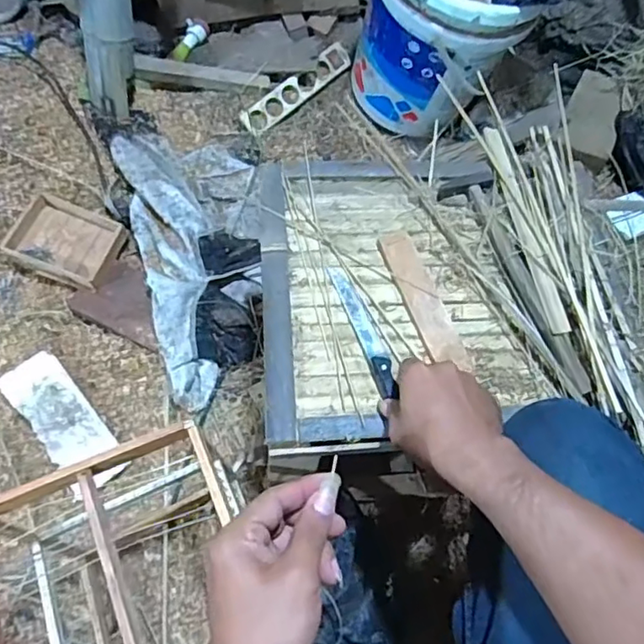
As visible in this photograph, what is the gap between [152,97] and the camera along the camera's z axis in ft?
3.99

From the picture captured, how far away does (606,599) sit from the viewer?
353 millimetres

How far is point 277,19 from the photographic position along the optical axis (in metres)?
1.29

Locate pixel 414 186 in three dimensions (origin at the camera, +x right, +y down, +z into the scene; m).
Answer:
(0.111, -0.162, 0.690)

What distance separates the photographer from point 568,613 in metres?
0.37

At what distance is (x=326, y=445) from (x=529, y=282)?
281mm

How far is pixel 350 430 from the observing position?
55.6 cm

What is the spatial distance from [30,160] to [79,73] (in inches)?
10.76

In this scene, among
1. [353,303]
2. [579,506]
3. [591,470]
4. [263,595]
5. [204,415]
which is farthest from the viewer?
[204,415]

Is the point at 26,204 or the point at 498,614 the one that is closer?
the point at 498,614

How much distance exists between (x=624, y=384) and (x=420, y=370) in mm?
245

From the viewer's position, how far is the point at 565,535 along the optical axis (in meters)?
0.38

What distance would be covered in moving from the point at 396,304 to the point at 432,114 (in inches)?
25.26

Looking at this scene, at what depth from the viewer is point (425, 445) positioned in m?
0.46

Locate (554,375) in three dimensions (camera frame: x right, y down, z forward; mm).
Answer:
(241, 54, 598)

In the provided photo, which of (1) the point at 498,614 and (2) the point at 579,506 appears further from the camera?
(1) the point at 498,614

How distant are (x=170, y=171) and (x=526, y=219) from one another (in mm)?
641

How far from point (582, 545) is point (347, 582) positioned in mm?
431

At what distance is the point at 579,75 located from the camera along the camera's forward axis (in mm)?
1265

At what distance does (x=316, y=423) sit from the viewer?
56.7 centimetres

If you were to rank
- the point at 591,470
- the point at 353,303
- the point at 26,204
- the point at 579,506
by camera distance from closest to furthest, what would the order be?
the point at 579,506
the point at 591,470
the point at 353,303
the point at 26,204

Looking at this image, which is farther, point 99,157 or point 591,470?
point 99,157

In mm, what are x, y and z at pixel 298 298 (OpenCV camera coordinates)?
(-24, -26, 625)
